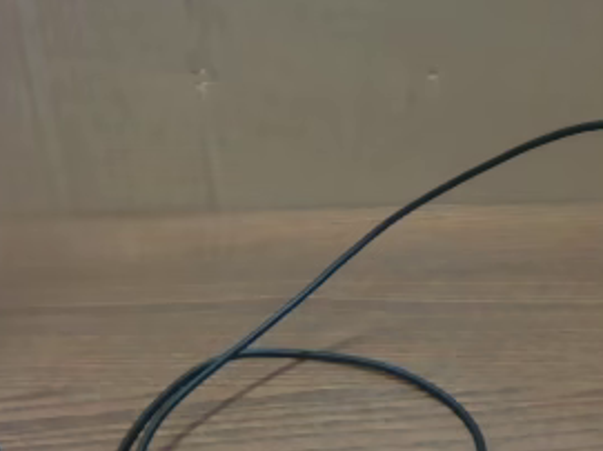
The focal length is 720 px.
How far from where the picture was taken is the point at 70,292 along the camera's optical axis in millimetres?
545

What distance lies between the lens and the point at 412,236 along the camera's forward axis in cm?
57.6

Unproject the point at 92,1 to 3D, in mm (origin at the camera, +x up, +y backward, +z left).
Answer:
(182, -607, 168)

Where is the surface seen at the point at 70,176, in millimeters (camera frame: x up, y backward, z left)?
(44, -674, 205)

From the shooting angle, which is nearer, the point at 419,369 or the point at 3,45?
the point at 419,369

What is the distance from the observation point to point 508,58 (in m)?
0.576

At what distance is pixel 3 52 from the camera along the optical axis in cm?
63.6

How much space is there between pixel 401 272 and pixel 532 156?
17.5 cm

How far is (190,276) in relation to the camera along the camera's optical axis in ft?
1.799

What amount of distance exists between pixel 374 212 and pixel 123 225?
0.219 m

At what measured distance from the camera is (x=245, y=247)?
0.588 metres

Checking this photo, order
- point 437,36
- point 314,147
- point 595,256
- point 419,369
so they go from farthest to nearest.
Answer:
point 314,147
point 437,36
point 595,256
point 419,369

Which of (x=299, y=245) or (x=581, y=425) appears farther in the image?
(x=299, y=245)

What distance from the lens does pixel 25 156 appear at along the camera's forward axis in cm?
67.2

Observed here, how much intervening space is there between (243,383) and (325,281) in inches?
3.69

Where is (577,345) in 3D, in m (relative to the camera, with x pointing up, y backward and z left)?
(-0.073, -0.421, -0.167)

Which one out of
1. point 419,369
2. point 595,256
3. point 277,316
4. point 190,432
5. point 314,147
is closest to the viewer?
point 190,432

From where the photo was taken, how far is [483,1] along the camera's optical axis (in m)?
0.561

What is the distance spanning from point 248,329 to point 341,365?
76 millimetres

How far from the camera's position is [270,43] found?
599 mm

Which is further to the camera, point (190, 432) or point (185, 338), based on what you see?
point (185, 338)

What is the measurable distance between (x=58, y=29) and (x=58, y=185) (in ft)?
0.457

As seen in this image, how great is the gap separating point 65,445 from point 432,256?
0.283 m
